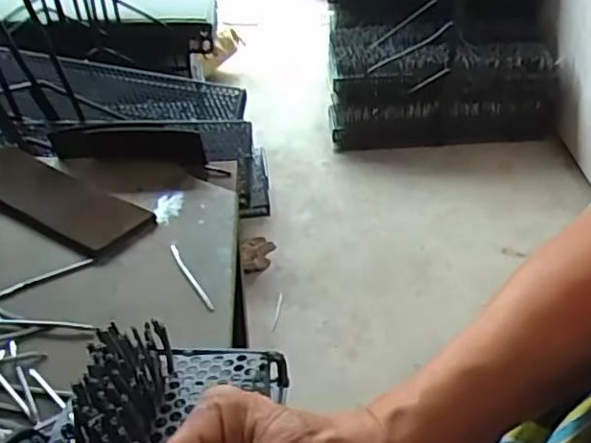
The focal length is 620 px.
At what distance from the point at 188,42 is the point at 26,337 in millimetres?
1059

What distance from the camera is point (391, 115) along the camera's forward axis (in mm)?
1651

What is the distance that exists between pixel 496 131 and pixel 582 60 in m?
0.276

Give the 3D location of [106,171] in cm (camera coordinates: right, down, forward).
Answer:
(-23.7, -6.3, 77.6)

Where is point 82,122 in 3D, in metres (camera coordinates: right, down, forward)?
(-0.354, -0.165, 1.031)

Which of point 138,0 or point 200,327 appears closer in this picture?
point 200,327

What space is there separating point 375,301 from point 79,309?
79.2 cm

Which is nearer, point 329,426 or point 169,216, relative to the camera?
point 329,426

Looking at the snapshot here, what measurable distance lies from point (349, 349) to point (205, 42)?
2.587 ft

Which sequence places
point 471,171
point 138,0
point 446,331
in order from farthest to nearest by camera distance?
point 471,171, point 138,0, point 446,331

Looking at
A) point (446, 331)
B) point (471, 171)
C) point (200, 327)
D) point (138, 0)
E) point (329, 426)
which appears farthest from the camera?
point (471, 171)

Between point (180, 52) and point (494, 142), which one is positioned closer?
point (180, 52)

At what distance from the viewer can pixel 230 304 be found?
1.985 feet

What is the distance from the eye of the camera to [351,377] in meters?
1.146

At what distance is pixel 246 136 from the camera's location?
40.42 inches

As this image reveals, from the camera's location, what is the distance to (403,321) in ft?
4.069

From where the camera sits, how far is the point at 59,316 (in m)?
0.587

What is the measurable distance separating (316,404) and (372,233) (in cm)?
48.4

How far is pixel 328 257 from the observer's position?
1398mm

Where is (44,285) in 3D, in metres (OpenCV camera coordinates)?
(-0.252, 0.064, 0.625)

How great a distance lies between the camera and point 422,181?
62.21 inches

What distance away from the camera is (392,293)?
4.265 ft

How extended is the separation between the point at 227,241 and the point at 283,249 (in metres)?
0.738
